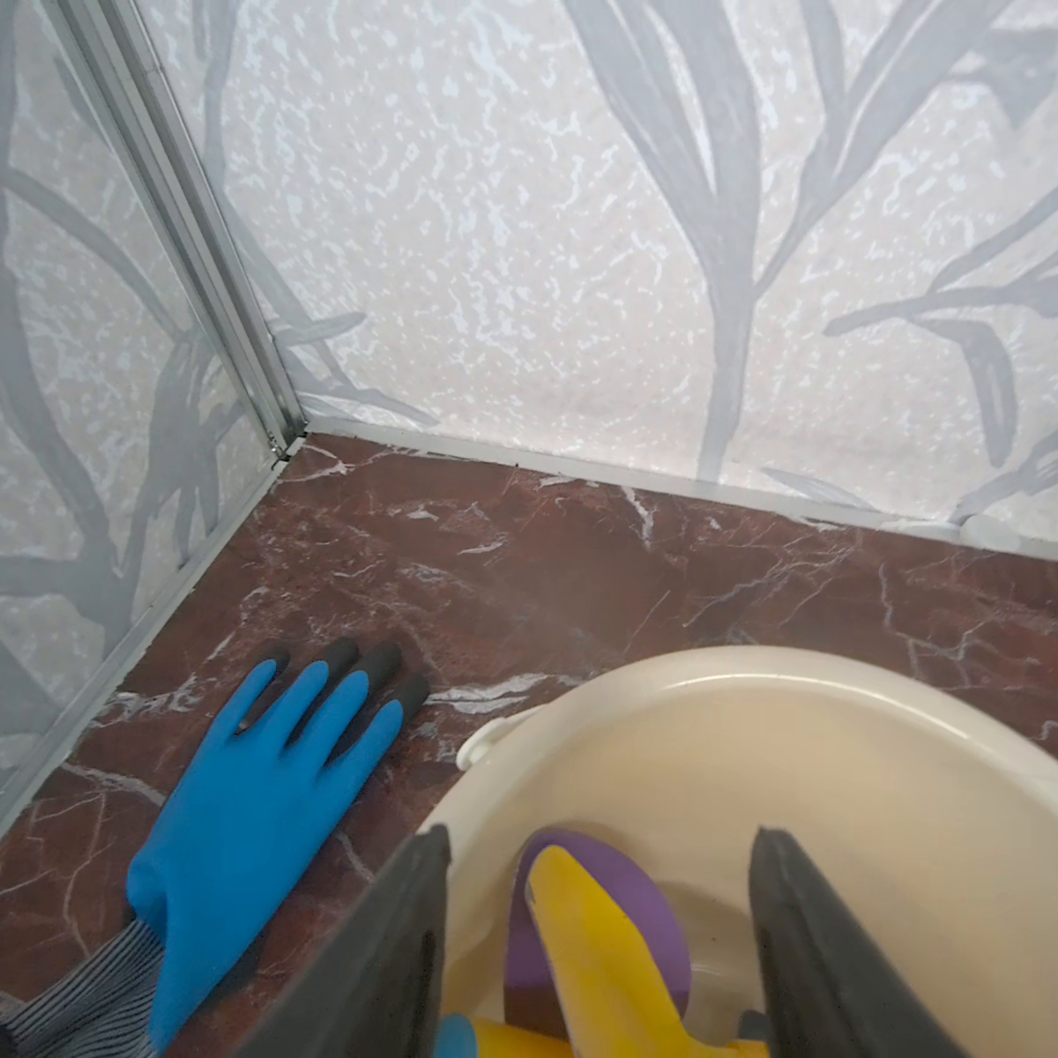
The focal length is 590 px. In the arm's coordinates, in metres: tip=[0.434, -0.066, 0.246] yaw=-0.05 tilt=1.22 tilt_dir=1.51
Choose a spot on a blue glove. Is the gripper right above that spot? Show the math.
Blue glove: pixel (261, 799)
Going straight down, the gripper lands at: (584, 963)
Error right in the image ≈ -0.159 m
Error up in the image ≈ 0.080 m
Image right, in the arm's axes = (cos(yaw), sin(yaw)) = (cos(-0.05), sin(-0.05)) = (0.999, -0.050)
Image up, in the arm's axes = (-sin(yaw), cos(yaw)) = (0.050, 0.999)
Move = error right × image right + error up × image up = -0.159 × (0.999, -0.050) + 0.080 × (0.050, 0.999) = (-0.155, 0.088) m
New position = tip + move = (0.434, -0.066) + (-0.155, 0.088) = (0.279, 0.022) m
Distance to move = √((-0.155)² + 0.088²) = 0.178 m
Lined up (within 0.02 m)? 0.178 ≥ 0.02, so no
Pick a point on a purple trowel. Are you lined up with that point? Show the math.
Purple trowel: pixel (532, 997)
Going straight down, the gripper lands at: (584, 963)
Error right in the image ≈ -0.015 m
Error up in the image ≈ -0.006 m
Image right, in the arm's axes = (cos(yaw), sin(yaw)) = (cos(-0.05), sin(-0.05)) = (0.999, -0.050)
Image up, in the arm's axes = (-sin(yaw), cos(yaw)) = (0.050, 0.999)
Move = error right × image right + error up × image up = -0.015 × (0.999, -0.050) + (-0.006) × (0.050, 0.999) = (-0.015, -0.005) m
New position = tip + move = (0.434, -0.066) + (-0.015, -0.005) = (0.419, -0.071) m
Distance to move = √((-0.015)² + (-0.005)²) = 0.016 m
Lined up (within 0.02 m)? 0.016 < 0.02, so yes
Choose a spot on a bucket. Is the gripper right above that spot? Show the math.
Bucket: pixel (1054, 938)
Going straight down, the gripper lands at: (584, 963)
Error right in the image ≈ 0.132 m
Error up in the image ≈ 0.007 m
Image right, in the arm's axes = (cos(yaw), sin(yaw)) = (cos(-0.05), sin(-0.05)) = (0.999, -0.050)
Image up, in the arm's axes = (-sin(yaw), cos(yaw)) = (0.050, 0.999)
Move = error right × image right + error up × image up = 0.132 × (0.999, -0.050) + 0.007 × (0.050, 0.999) = (0.132, 0.000) m
New position = tip + move = (0.434, -0.066) + (0.132, 0.000) = (0.566, -0.066) m
Distance to move = √(0.132² + 0.000²) = 0.132 m
Lined up (within 0.02 m)? 0.132 ≥ 0.02, so no
